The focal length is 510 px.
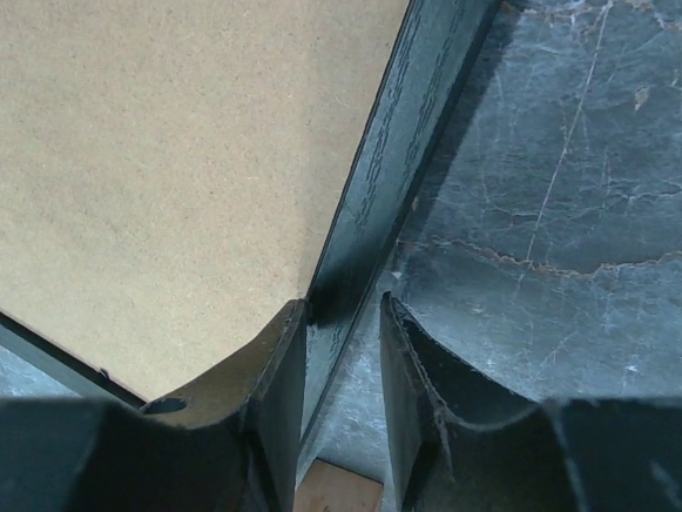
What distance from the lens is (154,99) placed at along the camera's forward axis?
0.474ft

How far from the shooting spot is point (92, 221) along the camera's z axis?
0.177 meters

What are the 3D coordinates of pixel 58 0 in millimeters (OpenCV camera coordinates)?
(-79, -71, 141)

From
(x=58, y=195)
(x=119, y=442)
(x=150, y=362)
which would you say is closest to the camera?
(x=119, y=442)

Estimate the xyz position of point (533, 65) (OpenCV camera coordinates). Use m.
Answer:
(0.043, -0.043, 0.112)

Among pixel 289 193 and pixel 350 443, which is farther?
pixel 350 443

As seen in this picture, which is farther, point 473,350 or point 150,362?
point 150,362

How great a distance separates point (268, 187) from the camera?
14.5 cm

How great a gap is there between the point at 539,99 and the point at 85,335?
0.639 feet

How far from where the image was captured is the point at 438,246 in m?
0.142

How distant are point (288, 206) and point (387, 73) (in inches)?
1.84

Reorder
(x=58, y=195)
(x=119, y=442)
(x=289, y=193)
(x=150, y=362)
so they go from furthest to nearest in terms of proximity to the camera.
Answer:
(x=150, y=362) → (x=58, y=195) → (x=289, y=193) → (x=119, y=442)

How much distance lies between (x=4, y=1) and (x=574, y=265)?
177 millimetres

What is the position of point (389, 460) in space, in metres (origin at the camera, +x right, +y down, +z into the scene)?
(0.018, 0.076, 0.189)

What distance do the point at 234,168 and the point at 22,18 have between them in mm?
77

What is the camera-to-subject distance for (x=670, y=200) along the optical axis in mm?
114

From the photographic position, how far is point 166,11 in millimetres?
131

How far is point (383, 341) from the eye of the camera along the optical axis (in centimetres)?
13.0

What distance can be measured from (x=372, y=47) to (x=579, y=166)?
0.056 m

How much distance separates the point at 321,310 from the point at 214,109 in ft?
0.219

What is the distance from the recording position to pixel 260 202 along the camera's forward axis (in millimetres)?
149

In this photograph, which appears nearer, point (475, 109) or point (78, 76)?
point (475, 109)

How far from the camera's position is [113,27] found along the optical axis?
13.8 cm
